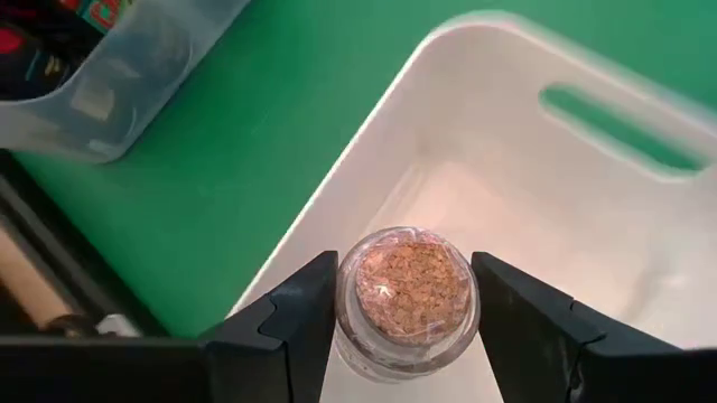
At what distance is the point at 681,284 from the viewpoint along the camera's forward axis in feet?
0.557

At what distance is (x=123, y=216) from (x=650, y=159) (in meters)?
0.290

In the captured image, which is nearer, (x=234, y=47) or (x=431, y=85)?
(x=431, y=85)

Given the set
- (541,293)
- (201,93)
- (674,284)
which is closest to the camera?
(541,293)

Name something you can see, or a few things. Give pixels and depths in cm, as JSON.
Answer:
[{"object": "white tray", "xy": [627, 213], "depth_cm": 17.7}, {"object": "spice jar", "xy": [406, 293], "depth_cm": 8.8}]

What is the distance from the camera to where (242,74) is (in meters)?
0.217

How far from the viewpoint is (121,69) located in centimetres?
18.0

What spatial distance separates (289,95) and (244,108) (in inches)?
1.10

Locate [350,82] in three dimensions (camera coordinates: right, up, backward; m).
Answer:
(-0.007, 0.070, -0.206)

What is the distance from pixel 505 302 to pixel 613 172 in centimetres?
14.5

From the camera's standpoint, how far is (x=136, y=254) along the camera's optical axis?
21.1cm

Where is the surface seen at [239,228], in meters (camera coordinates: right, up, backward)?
(-0.069, -0.013, -0.204)

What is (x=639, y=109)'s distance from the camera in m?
0.183

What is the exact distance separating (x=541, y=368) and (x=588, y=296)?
14.0 centimetres

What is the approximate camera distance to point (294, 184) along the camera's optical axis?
203mm

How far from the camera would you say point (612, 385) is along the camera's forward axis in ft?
0.152

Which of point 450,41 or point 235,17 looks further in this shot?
point 235,17

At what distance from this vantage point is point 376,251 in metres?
0.092
